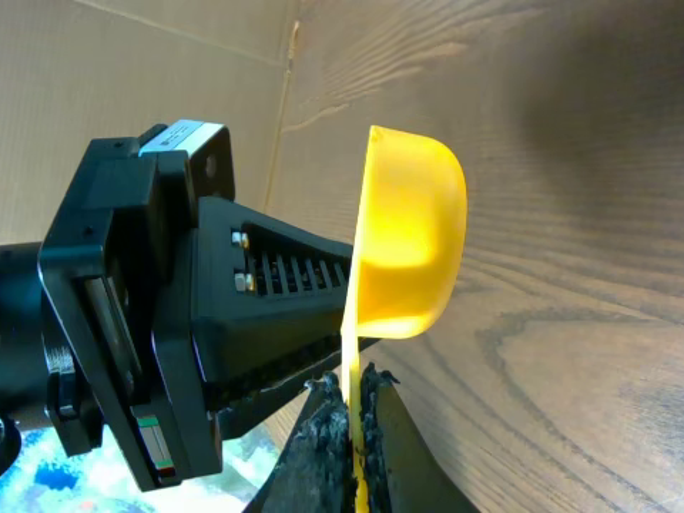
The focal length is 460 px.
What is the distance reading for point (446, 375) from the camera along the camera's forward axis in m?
0.323

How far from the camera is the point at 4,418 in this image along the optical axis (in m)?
0.116

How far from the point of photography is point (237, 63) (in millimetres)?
782

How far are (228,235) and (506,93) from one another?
0.818 feet

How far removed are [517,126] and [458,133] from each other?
62 mm

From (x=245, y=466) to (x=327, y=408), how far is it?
0.851 m

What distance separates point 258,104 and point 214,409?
29.42 inches

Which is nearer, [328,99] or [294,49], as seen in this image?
[328,99]

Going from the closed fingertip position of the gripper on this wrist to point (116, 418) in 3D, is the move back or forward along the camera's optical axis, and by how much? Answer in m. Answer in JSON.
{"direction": "forward", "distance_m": 0.025}

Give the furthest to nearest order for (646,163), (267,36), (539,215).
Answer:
1. (267,36)
2. (539,215)
3. (646,163)

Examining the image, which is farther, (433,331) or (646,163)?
(433,331)

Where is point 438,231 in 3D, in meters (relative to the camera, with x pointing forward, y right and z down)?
(0.107, 0.022, -0.006)

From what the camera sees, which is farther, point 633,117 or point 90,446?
point 633,117

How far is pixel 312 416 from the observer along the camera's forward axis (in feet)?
0.250

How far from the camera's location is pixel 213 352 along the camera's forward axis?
0.377ft

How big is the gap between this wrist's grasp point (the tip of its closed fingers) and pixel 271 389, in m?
0.047

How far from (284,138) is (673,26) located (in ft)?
2.068

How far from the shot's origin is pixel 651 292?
20.8 centimetres

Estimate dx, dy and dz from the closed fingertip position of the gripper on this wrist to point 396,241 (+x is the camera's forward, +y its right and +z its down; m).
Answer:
(0.009, 0.013, -0.038)

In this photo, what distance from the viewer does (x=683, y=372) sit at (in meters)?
0.191

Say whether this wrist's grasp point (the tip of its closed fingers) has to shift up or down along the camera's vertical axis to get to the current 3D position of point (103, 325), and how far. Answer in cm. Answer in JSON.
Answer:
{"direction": "up", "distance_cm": 1.9}

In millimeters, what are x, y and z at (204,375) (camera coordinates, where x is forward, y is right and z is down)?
(118, -35, 30)

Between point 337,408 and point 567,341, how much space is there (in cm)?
20.3

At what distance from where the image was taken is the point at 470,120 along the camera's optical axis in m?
0.344

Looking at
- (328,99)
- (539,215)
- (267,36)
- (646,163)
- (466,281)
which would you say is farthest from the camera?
(267,36)

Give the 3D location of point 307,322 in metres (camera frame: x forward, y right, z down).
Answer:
(0.128, -0.010, 0.018)

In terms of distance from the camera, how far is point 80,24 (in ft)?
2.267
